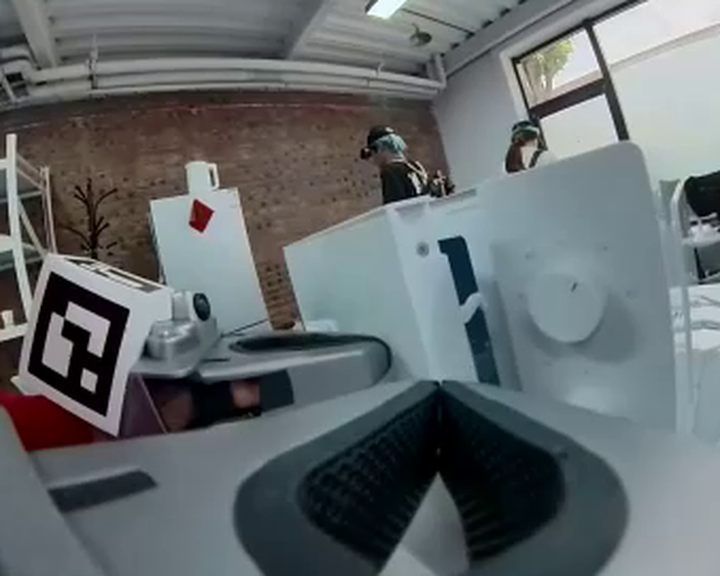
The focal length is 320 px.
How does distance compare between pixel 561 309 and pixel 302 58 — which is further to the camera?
pixel 302 58

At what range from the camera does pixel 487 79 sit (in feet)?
8.630

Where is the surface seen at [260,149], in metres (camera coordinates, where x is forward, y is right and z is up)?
(2.546, -0.871, 1.110)

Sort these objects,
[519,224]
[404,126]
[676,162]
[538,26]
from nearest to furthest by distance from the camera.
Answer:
[519,224] < [676,162] < [538,26] < [404,126]

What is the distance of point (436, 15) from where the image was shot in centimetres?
216.2

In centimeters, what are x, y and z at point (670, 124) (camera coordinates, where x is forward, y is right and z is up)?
(159.6, 247.1, 125.5)

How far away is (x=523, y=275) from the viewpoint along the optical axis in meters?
0.158

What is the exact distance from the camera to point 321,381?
0.583ft

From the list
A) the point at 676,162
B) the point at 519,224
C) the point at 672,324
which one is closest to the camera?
the point at 672,324

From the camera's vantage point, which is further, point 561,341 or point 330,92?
point 330,92

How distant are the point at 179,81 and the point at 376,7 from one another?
1501mm

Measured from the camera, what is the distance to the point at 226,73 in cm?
208.9

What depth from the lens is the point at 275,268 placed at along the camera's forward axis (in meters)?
2.643

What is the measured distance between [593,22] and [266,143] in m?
3.147

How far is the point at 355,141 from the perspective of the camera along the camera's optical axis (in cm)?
292.7

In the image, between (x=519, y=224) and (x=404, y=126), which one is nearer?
(x=519, y=224)

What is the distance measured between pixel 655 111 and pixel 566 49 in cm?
105.3

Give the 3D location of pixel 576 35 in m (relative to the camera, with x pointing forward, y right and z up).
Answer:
(1.904, 1.894, 2.289)

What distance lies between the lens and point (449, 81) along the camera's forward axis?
3019 mm

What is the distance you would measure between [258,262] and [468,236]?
252.6 cm

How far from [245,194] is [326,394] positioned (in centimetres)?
262.6

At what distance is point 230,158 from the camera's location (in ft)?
8.006

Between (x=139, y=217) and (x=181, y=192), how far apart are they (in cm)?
35.5
